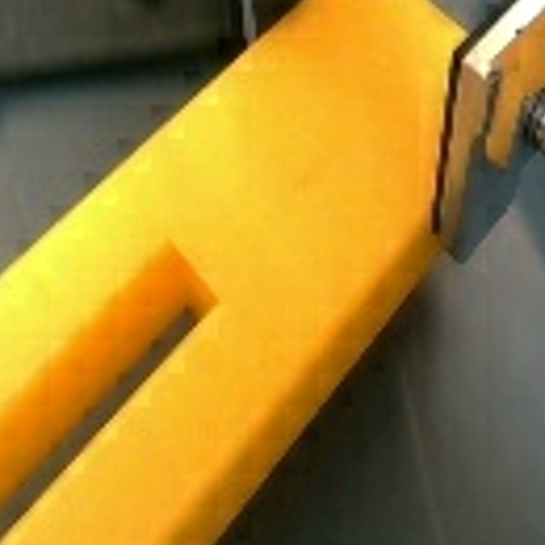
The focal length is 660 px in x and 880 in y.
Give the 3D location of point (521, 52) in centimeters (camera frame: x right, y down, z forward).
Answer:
(3.8, -2.5, 9.5)

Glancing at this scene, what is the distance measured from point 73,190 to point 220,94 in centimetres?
6.7

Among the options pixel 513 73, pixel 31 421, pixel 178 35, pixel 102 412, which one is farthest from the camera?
pixel 178 35

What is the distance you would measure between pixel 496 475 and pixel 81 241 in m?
0.10

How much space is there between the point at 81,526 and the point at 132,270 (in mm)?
34

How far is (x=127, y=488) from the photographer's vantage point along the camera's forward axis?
0.10 m

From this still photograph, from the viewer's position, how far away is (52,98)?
0.652ft

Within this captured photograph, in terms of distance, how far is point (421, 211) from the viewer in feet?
0.40

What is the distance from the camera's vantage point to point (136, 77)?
0.20 m

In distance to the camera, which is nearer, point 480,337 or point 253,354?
point 253,354

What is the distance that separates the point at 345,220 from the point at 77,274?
0.160 feet

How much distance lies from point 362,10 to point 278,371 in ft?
0.22

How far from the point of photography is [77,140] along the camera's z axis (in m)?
0.19

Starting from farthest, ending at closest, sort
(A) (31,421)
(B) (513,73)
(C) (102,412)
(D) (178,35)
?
(D) (178,35), (C) (102,412), (A) (31,421), (B) (513,73)

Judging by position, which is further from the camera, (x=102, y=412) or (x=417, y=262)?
(x=102, y=412)

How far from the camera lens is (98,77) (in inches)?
7.95

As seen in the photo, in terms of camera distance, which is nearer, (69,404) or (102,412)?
(69,404)

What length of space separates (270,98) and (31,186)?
0.274ft

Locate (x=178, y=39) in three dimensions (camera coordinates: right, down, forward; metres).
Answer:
(-0.028, -0.053, 0.198)

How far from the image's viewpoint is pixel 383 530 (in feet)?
0.47

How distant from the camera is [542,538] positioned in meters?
0.14

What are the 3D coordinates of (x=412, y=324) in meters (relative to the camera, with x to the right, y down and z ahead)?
(0.036, 0.010, 0.163)

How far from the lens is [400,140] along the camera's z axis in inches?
5.02
